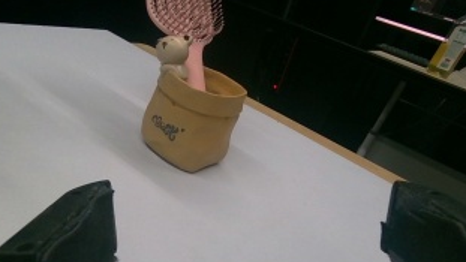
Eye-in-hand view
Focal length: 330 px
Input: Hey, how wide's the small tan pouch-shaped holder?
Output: 77 mm
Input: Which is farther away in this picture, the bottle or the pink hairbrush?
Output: the bottle
